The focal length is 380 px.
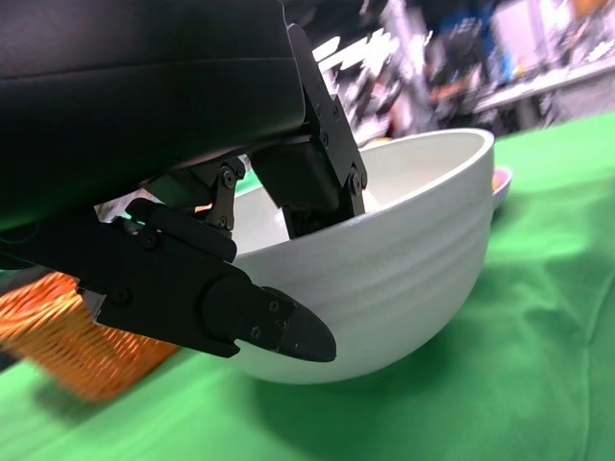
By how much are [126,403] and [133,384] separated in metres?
0.02

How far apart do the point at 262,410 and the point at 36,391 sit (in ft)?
0.83

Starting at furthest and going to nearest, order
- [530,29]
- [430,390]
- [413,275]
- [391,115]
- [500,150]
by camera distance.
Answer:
[391,115] → [530,29] → [500,150] → [430,390] → [413,275]

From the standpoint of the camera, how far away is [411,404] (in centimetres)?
17.0

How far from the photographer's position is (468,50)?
2786 millimetres

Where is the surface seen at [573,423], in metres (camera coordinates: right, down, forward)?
(0.098, 0.073, 0.141)

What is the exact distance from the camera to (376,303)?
0.14 m

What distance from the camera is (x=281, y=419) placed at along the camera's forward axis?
0.19m

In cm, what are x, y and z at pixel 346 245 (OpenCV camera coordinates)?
(1.0, 0.4, 12.4)

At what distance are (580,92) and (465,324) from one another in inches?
66.66

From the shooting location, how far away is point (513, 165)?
1.588ft

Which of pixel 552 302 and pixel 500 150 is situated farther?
pixel 500 150

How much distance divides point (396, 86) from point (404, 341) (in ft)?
9.93

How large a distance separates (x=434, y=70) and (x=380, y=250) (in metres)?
3.28

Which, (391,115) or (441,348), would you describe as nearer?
(441,348)

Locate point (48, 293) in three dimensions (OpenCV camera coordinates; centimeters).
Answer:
(-26.4, 6.1, 37.0)

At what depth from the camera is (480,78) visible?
9.185 ft

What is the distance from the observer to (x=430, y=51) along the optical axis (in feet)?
9.72

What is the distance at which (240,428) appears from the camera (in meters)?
0.20

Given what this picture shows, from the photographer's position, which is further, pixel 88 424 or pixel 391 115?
pixel 391 115

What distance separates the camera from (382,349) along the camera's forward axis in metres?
0.15

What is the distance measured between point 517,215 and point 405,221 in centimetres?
24.8

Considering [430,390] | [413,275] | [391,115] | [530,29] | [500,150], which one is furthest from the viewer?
[391,115]
